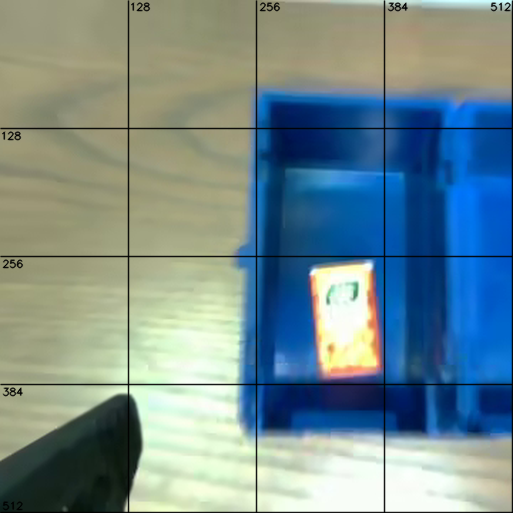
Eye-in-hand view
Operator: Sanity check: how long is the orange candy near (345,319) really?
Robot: About 6.4 centimeters
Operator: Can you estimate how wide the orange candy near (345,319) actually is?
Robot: About 3.7 centimeters
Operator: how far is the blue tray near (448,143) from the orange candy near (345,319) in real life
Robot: About 11.0 centimeters
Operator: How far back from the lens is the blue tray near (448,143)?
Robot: About 22.5 centimeters
